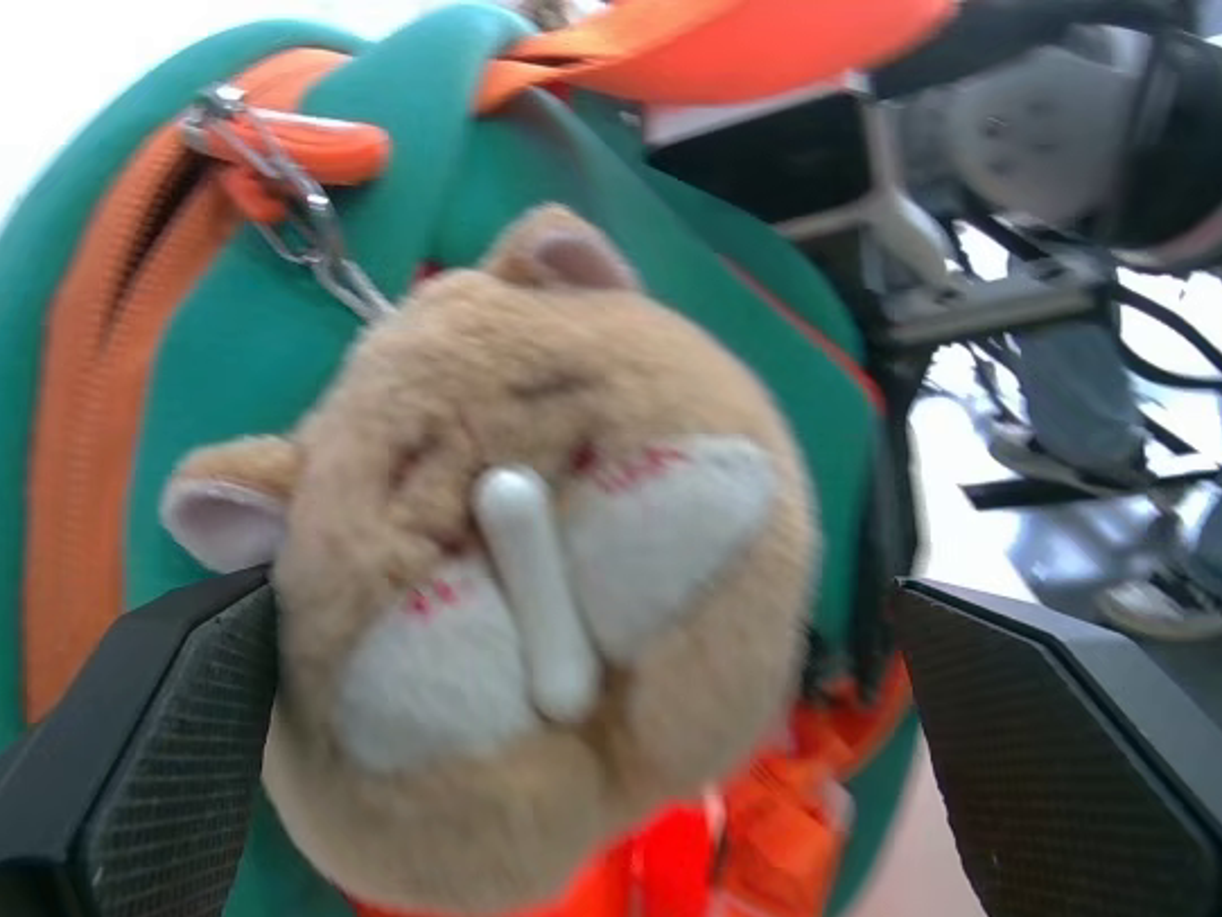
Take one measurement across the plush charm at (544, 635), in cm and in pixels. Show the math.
True size ≈ 6.0 cm
Opposite edges: (350, 358), (662, 804)
Size in pixels = √((662 − 350)² + (804 − 358)²) = 544 px
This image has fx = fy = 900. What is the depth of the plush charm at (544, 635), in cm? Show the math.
Distance from the camera = focal length × true size ÷ size in pixels = 900 × 6.0 ÷ 544 = 9.9 cm
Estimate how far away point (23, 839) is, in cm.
5.7
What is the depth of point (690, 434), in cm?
9.5
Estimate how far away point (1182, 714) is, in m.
0.067
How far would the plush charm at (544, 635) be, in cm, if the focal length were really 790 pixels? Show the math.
Distance from the camera = focal length × true size ÷ size in pixels = 790 × 6.0 ÷ 544 = 8.7 cm
